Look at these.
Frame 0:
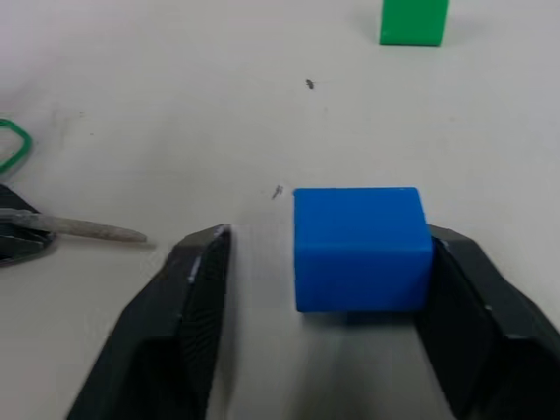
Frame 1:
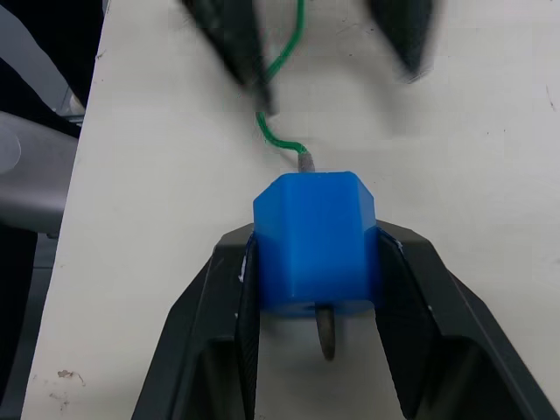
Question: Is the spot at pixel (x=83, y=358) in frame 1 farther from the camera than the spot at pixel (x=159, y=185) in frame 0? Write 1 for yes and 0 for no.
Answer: 0

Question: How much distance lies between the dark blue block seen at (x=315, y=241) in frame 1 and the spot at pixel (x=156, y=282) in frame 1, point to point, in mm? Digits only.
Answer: 51

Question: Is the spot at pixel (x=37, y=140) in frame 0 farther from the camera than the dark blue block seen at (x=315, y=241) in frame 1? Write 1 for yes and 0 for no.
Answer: 1

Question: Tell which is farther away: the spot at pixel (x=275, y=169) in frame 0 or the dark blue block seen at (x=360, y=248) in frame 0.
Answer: spot at pixel (x=275, y=169) in frame 0

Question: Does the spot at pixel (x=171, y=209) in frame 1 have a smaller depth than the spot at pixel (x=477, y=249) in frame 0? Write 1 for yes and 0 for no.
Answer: 0

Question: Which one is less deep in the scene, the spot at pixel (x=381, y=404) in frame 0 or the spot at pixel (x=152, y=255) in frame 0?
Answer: spot at pixel (x=381, y=404) in frame 0

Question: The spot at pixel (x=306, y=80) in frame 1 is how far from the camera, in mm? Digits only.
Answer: 120

